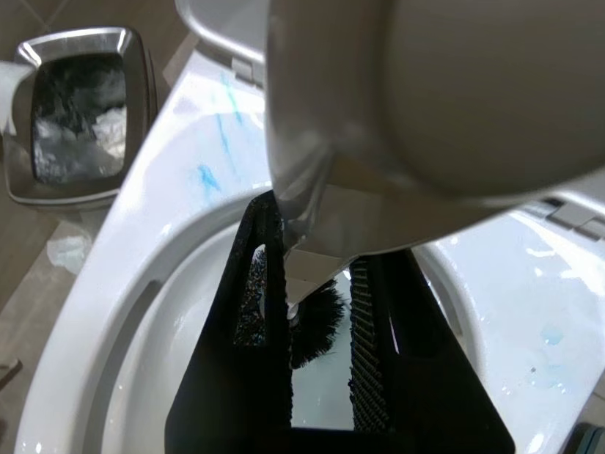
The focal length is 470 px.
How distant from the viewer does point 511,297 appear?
1.188 ft

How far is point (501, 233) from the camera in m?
0.371

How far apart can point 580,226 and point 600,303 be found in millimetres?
58

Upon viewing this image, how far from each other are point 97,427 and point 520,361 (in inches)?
13.46

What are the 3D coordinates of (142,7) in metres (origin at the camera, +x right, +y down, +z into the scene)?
(-0.254, -0.347, 0.728)

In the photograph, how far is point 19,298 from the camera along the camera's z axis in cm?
80.0

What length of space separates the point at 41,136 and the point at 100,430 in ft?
1.186

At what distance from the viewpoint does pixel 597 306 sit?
35.9 cm

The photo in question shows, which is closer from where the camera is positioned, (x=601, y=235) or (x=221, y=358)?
(x=221, y=358)

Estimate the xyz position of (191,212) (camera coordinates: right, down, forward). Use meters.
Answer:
(-0.092, -0.012, 0.382)

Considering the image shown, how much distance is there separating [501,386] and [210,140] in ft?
0.964

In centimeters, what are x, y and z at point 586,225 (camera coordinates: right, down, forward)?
(20.6, -0.1, 35.7)

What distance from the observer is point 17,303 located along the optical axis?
0.798 meters

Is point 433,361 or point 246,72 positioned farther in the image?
point 246,72

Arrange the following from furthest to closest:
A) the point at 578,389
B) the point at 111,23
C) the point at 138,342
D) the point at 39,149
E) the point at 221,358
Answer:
the point at 111,23 > the point at 39,149 > the point at 138,342 > the point at 578,389 > the point at 221,358

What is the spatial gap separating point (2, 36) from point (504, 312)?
0.628 metres

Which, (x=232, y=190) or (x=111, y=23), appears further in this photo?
(x=111, y=23)

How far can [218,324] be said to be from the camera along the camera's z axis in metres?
0.085

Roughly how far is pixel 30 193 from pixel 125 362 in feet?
0.820

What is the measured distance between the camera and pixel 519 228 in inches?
14.61

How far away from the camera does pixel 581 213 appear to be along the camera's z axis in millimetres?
346

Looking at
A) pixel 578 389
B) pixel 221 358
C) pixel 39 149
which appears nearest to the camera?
pixel 221 358

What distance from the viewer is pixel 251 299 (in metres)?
0.095
